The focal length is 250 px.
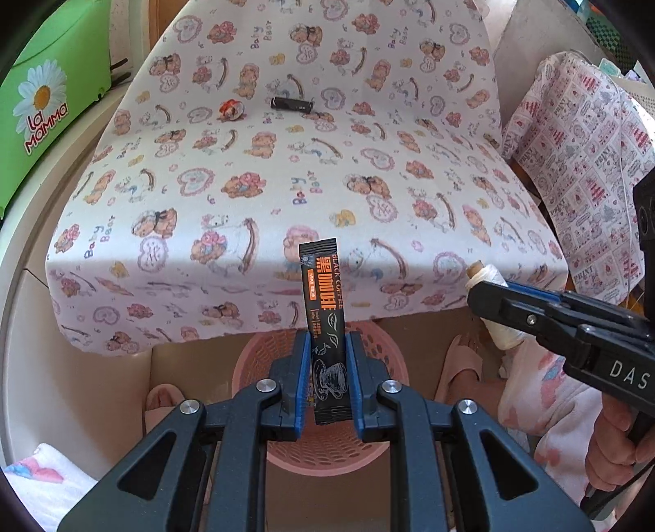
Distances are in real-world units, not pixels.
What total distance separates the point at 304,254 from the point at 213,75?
265 mm

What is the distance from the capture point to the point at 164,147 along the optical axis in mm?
189

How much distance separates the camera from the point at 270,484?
372 millimetres

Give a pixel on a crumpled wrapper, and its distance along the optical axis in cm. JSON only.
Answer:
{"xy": [232, 109], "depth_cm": 21.6}

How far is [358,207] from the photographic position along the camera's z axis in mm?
180

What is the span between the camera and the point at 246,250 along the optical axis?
14.6cm

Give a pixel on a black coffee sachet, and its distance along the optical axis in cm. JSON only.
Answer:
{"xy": [325, 327], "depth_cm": 12.1}

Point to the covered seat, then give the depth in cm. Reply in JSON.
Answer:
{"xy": [286, 184], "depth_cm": 18.2}

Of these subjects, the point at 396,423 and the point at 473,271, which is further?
the point at 473,271

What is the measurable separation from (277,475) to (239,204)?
20.30 inches

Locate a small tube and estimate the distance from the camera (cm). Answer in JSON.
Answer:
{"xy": [292, 103], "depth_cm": 24.3}

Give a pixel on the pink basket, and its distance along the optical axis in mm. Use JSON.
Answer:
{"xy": [283, 450], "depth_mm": 287}

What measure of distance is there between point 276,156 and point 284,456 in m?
0.35

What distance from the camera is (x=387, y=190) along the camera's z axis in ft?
0.65

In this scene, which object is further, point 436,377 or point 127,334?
point 436,377

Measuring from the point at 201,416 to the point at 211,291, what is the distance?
14.4 cm

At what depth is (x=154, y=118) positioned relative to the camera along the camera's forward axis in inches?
8.31

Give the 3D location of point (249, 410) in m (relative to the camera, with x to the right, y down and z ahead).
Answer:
(-0.023, 0.041, 0.065)

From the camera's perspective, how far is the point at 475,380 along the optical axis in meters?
0.47

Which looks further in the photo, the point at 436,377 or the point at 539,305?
the point at 436,377

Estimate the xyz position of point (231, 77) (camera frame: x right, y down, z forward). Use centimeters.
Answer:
(-11.3, -23.3, 21.7)

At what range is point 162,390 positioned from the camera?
399 mm
